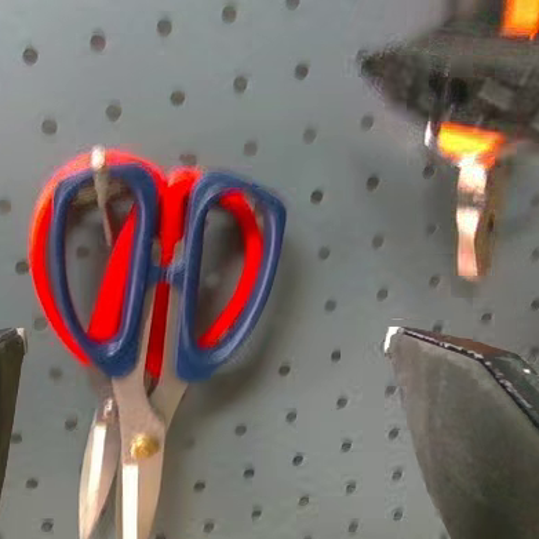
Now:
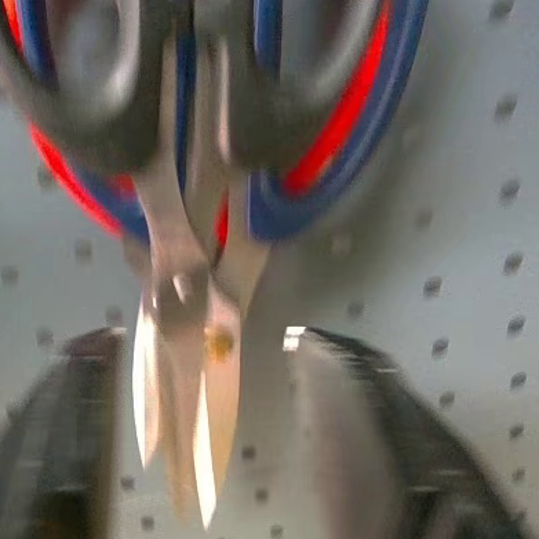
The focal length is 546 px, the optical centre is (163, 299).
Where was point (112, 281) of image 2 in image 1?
[74, 397]
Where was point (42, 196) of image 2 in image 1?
[34, 335]
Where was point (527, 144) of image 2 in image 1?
[344, 328]
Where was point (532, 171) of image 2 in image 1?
[349, 345]
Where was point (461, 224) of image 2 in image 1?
[308, 374]
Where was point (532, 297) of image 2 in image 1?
[355, 425]
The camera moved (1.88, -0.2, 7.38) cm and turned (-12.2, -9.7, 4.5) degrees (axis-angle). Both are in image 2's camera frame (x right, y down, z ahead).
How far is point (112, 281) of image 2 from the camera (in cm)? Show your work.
Same point in image 1: (74, 397)
Lens distortion: small
With the camera's turn undone = (74, 397) rotated by (12.2, 9.7, -4.5) degrees = (171, 282)
Disparity in x = 171 - 112 = 59 px
Pixels from centre = 171 - 163 = 8 px
Depth = (focal length · move right - pixels from centre · move ahead) / disparity = (546 · 1.88 - 8 · 7.38) / 59 = (1026.48 - 59.04) / 59 = 967.44 / 59 = 16.4 cm
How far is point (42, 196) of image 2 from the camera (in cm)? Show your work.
Same point in image 1: (34, 335)
Lens distortion: small
With the camera's turn undone = (34, 335) rotated by (12.2, 9.7, -4.5) degrees = (127, 225)
Disparity in x = 127 - 42 = 85 px
Pixels from centre = 127 - 163 = -36 px
Depth = (focal length · move right - pixels from centre · move ahead) / disparity = (546 · 1.88 - (-36) · 7.38) / 85 = (1026.48 - (-265.68)) / 85 = 1292.16 / 85 = 15.2 cm
